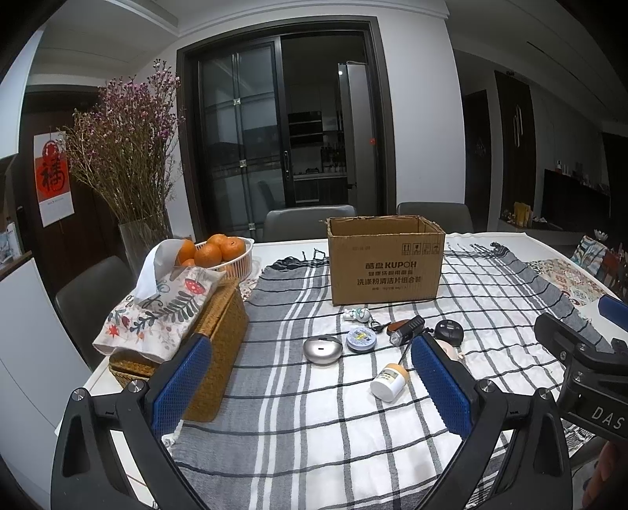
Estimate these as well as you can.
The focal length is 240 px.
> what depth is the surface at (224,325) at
Approx. 34.8 cm
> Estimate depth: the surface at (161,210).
Approx. 41.8 cm
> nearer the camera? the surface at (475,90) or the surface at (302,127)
The surface at (475,90)
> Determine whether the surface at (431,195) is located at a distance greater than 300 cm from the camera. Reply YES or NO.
NO
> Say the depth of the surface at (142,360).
Approx. 23.4 cm
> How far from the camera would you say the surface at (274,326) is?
Approx. 45.4 cm
